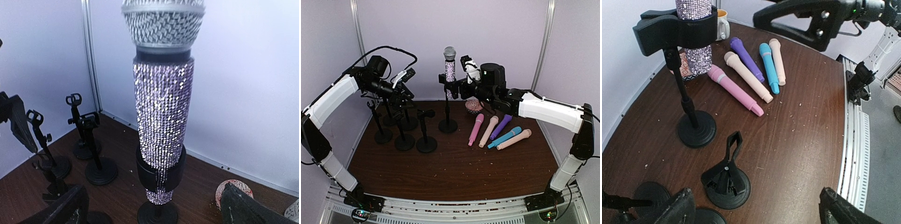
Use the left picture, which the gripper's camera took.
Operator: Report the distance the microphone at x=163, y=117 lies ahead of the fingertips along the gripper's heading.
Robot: 32 mm
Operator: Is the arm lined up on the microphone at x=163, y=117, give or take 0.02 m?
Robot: nope
